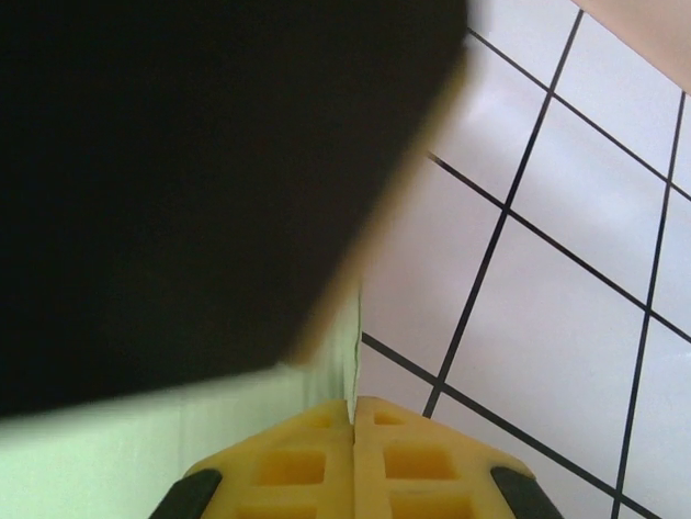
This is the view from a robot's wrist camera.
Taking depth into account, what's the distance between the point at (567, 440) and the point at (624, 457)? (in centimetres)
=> About 3.3 cm
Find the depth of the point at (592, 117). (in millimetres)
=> About 275 mm
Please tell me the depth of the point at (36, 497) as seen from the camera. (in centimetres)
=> About 12.1 cm
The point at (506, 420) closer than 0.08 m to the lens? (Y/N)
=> N
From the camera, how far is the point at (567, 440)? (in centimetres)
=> About 19.2 cm
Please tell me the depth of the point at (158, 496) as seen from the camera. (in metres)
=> About 0.126 m
